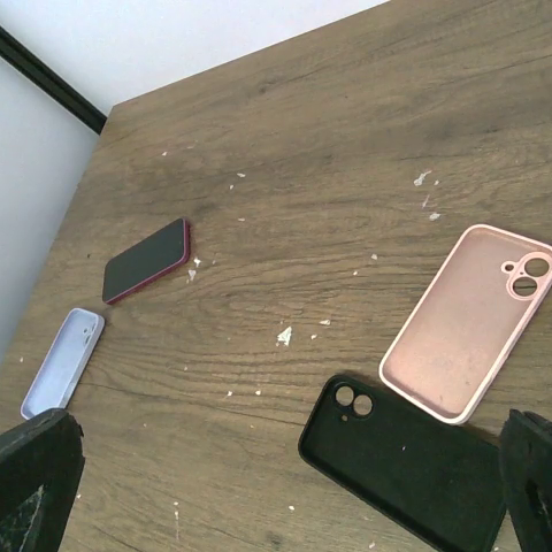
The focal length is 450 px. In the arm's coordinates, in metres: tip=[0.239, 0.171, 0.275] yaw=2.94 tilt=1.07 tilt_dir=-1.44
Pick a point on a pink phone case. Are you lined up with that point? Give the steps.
Pink phone case: at (454, 342)
Where the gripper would land if lowered vertically: (494, 508)
Error right in the image ≈ -0.004 m
Error up in the image ≈ 0.115 m
Image right, in the arm's axes = (cos(yaw), sin(yaw)) = (cos(2.94), sin(2.94)) = (-0.980, 0.200)
Image up, in the arm's axes = (-sin(yaw), cos(yaw)) = (-0.200, -0.980)
Move = error right × image right + error up × image up = -0.004 × (-0.980, 0.200) + 0.115 × (-0.200, -0.980) = (-0.019, -0.114) m
New position = tip + move = (0.239, 0.171) + (-0.019, -0.114) = (0.220, 0.057) m
Length of the move = √((-0.019)² + (-0.114)²) = 0.116 m
Lined up (within 0.02 m)? 0.116 ≥ 0.02, so no
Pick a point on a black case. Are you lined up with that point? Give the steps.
Black case: at (429, 474)
Where the gripper would land if lowered vertically: (494, 508)
Error right in the image ≈ -0.038 m
Error up in the image ≈ 0.023 m
Image right, in the arm's axes = (cos(yaw), sin(yaw)) = (cos(2.94), sin(2.94)) = (-0.980, 0.200)
Image up, in the arm's axes = (-sin(yaw), cos(yaw)) = (-0.200, -0.980)
Move = error right × image right + error up × image up = -0.038 × (-0.980, 0.200) + 0.023 × (-0.200, -0.980) = (0.033, -0.030) m
New position = tip + move = (0.239, 0.171) + (0.033, -0.030) = (0.272, 0.141) m
Length of the move = √(0.033² + (-0.030)²) = 0.045 m
Lined up (within 0.02 m)? 0.045 ≥ 0.02, so no
